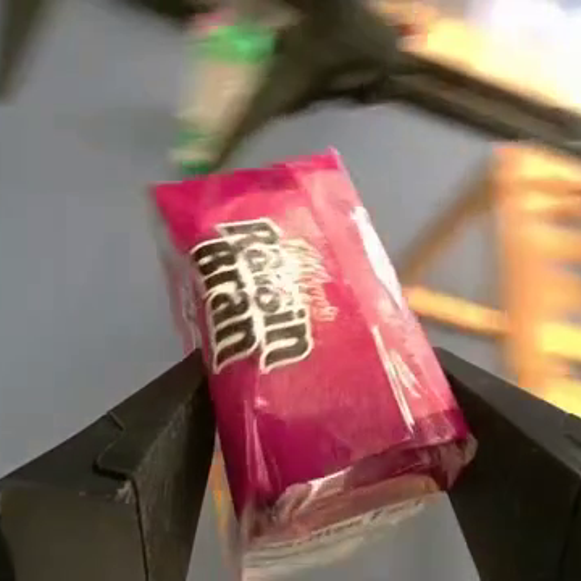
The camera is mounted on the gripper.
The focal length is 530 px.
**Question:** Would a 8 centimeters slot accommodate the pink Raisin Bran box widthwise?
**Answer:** Yes

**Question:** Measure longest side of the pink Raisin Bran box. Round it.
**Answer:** The longest visible dimension of the pink Raisin Bran box is 7 centimeters.

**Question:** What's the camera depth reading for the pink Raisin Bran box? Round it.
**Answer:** From the look of it, the pink Raisin Bran box is 8 centimeters from the camera.

